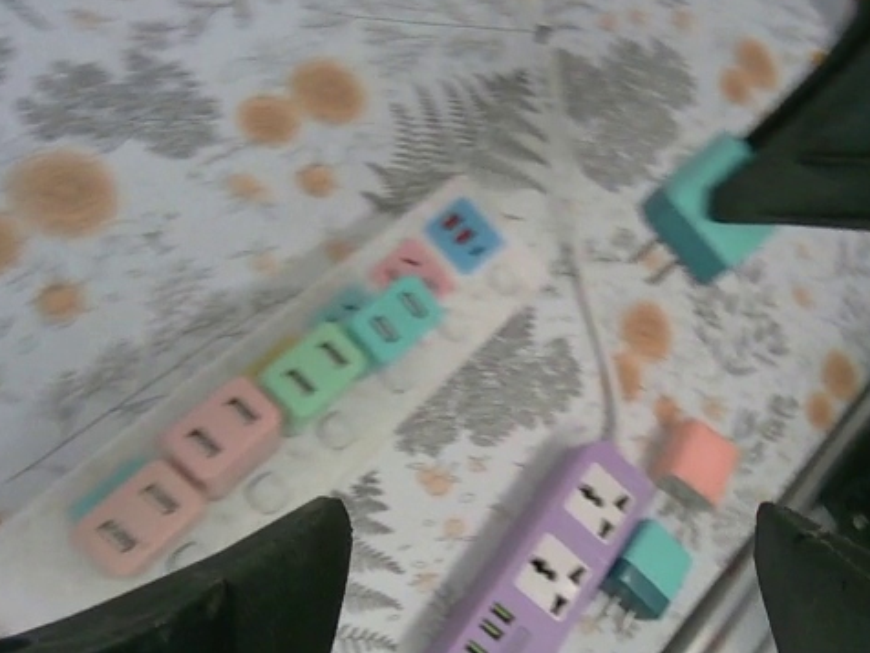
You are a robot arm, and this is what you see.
the duller pink cube at 231,432 measured width: 0.040 metres.
the duller pink cube at 231,432–the white power strip at 28,578 distance: 0.095 metres.
camera range to the white power strip at 28,578: 0.268 metres.
